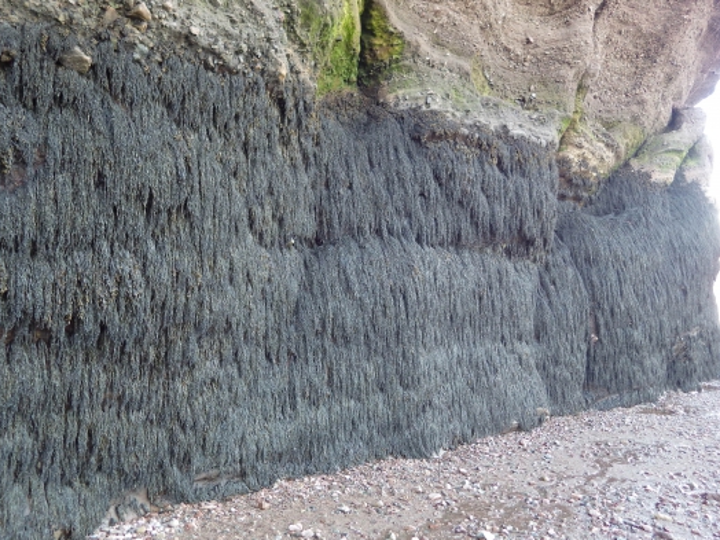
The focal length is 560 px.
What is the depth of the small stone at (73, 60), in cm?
447.7
